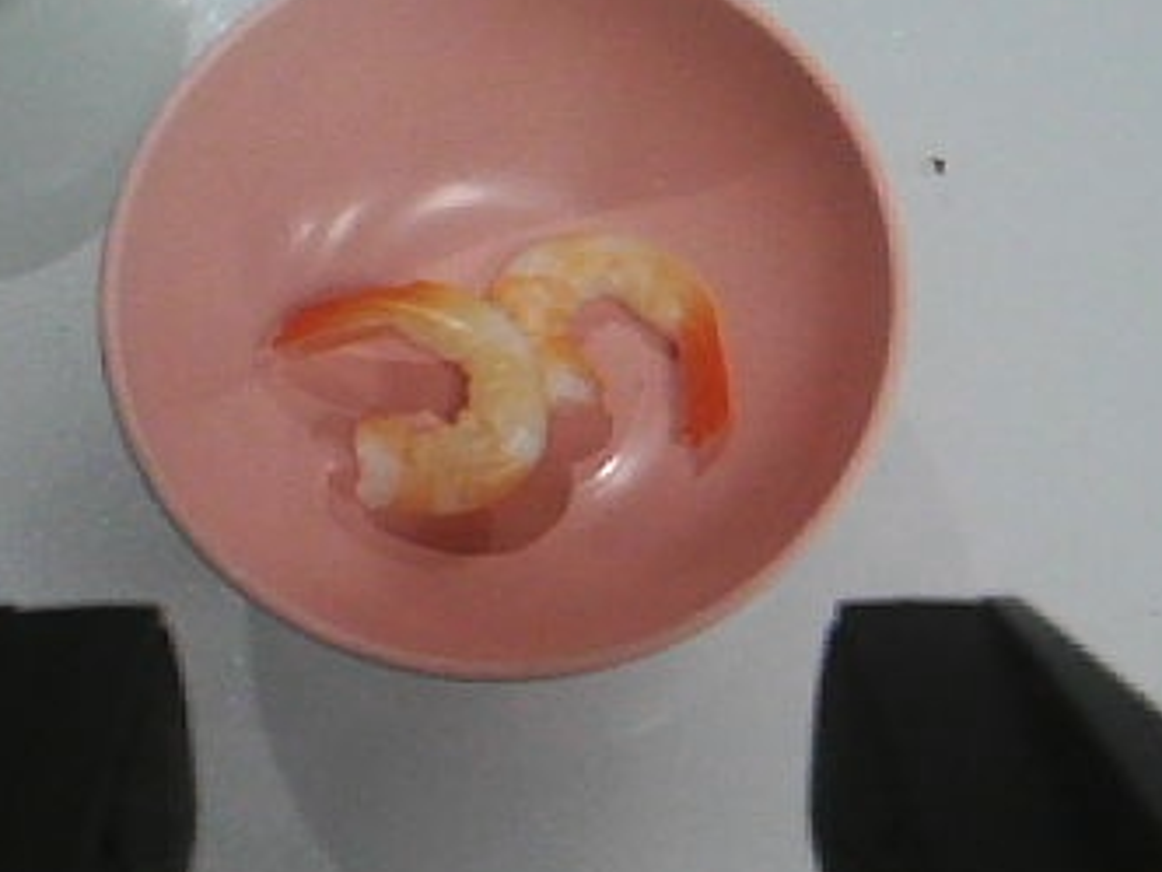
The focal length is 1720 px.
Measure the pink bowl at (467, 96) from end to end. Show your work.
Physical size ≈ 13.5 cm
Endpoints: (226, 576), (773, 29)
Size in pixels = √((773 − 226)² + (576 − 29)²) = 774 px
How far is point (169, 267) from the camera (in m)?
0.31
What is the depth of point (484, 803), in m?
0.32
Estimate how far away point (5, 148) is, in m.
0.37
